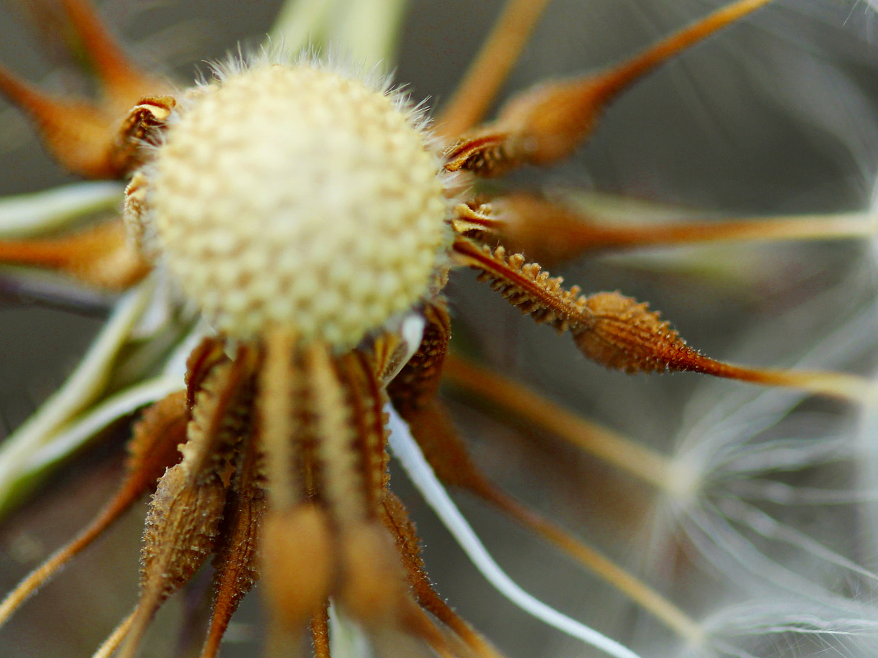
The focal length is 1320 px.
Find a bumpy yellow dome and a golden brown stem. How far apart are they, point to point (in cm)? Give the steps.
Bumpy yellow dome: at (297, 203), depth ≈ 3.0 cm
Golden brown stem: at (629, 328), depth ≈ 3.5 cm
Difference in the image plane ≈ 0.9 cm
Depth difference = 3.5 - 3.0 = 0.5 cm
Total distance = √(difference in the image plane² + depth difference²) = √(0.9² + 0.5²) = 1.0 cm
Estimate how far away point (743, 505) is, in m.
0.047
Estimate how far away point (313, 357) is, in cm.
3.1
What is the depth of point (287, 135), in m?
0.030
